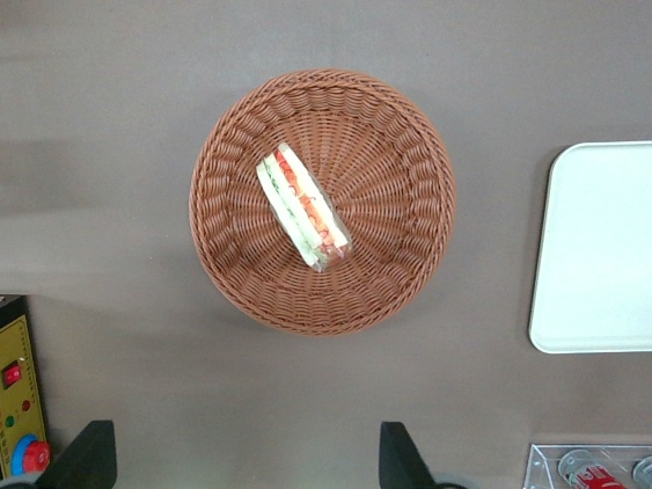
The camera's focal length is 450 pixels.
Query: need width of the round reddish-brown wicker basket
In mm, please. Just the number.
Result: 290
Query: What's farther from the viewpoint: the cream rectangular tray or the sandwich?
Result: cream rectangular tray
Query: what is distance between the cream rectangular tray at [600, 248] and the round reddish-brown wicker basket at [403, 261]
In mm, please. Just the number.
Result: 252
Query: At what distance from the camera does the round reddish-brown wicker basket appear (mm)? Just the number.
Result: 539
